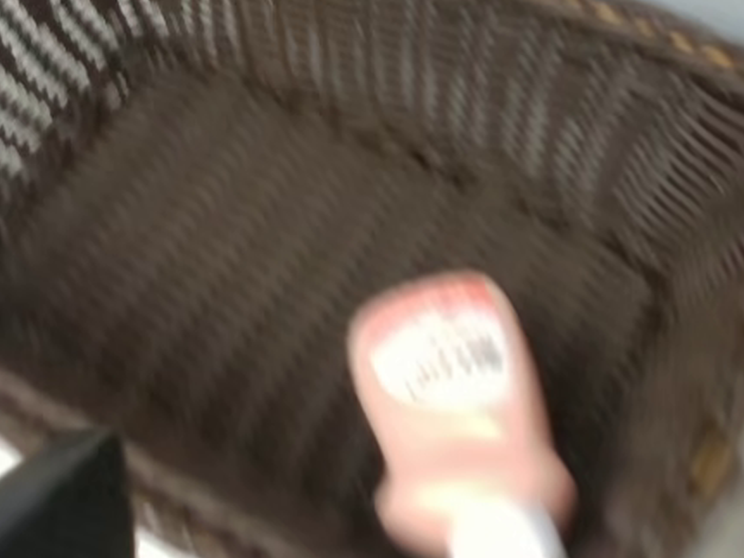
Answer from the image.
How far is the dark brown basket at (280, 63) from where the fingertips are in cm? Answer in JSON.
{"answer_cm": 31.8}
